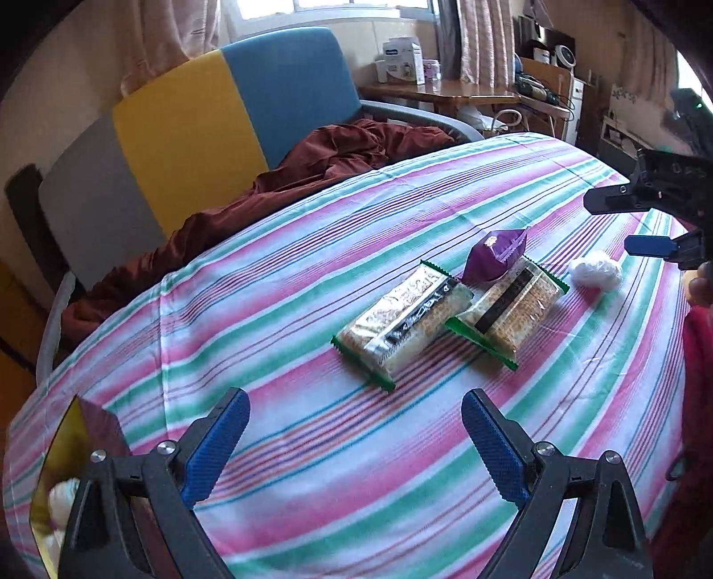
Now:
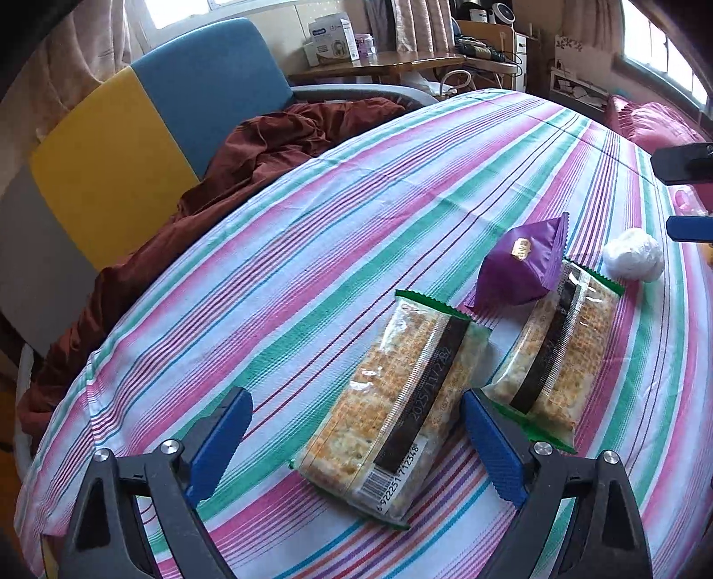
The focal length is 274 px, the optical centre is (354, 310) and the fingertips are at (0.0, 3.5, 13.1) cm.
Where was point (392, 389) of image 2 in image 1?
[404, 304]
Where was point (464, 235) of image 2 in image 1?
[468, 238]
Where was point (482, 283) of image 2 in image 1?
[469, 264]
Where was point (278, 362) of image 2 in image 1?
[334, 288]
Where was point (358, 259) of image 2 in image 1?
[396, 241]
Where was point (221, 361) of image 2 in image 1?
[295, 283]
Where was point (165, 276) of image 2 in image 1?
[252, 228]
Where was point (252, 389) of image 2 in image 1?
[314, 300]
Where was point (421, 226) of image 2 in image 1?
[441, 228]
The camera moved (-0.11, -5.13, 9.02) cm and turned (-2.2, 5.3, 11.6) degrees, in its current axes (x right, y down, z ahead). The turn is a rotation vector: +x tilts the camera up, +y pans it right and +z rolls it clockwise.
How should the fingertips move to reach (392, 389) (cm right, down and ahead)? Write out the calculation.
Same point in image 1: (404, 304)
Lens distortion: small
Without the rotation = (404, 304) rotated by (2.2, -5.3, -11.6) degrees = (375, 286)
Disparity in y = 286 - 389 = -103 px
Pixels from centre = 286 - 310 = -24 px
Depth = (focal length * move down - pixels from centre * move ahead) / disparity = (274 * (-5.13) - (-24) * 9.02) / (-103) = (-1405.62 - (-216.48)) / (-103) = -1189.14 / (-103) = 11.5 cm
Right of the camera ~ 1.7 cm
Down from the camera ~ 3.5 cm
From the fingertips = (right, down, depth) - fingertips = (1.7, 3.5, 11.5) - (0.0, 3.5, 13.1) = (1.7, 0.0, -1.6) cm
Would closing now pinch that exact spot? yes
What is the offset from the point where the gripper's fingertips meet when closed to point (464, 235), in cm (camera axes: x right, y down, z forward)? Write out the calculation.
Same point in image 1: (468, 238)
Lens distortion: too large to triangulate
Depth ~ 17.3 cm
Right of the camera ~ 7.5 cm
Down from the camera ~ -5.2 cm
From the fingertips = (right, down, depth) - fingertips = (7.5, -5.2, 17.3) - (0.0, 3.5, 13.1) = (7.5, -8.7, 4.2) cm
Would closing now pinch that exact spot? no
